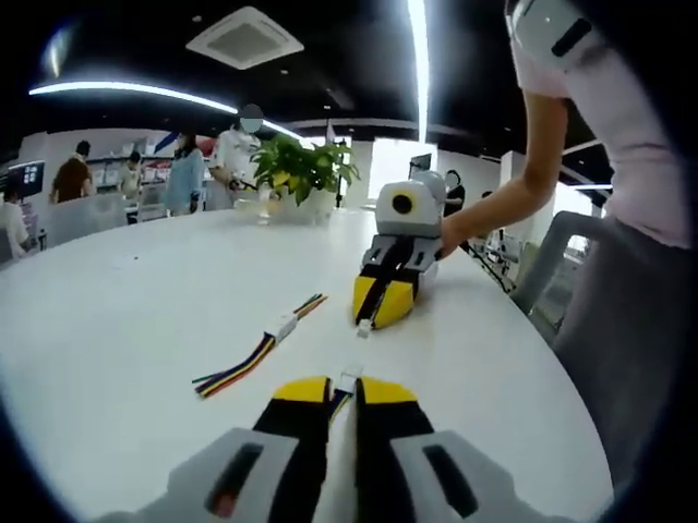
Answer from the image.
- In terms of distance to the camera, which is greater: the small white plug at <363, 327> or the grey chair at <545, 267>?
- The grey chair.
- I want to know how far the small white connector at <347, 378> is from the camera.
- About 12.9 cm.
- At what distance from the camera does the potted plant at <300, 163> appear?
- About 66.6 cm.
- Checking: how far is the surface at <333, 201> from my camera right now?
- About 76.2 cm.
- Find the distance between the surface at <404, 93> and the camera.
- About 313.6 cm.
- Distance of the small white plug at <363, 327> relative to the potted plant at <300, 163>?
- About 63.9 cm.
- Give the depth of the surface at <331, 185> relative to the camera.
- About 73.5 cm.
- Can you tell if the surface at <412, 252> is more than 50 cm away from the camera? (Y/N)
- N.
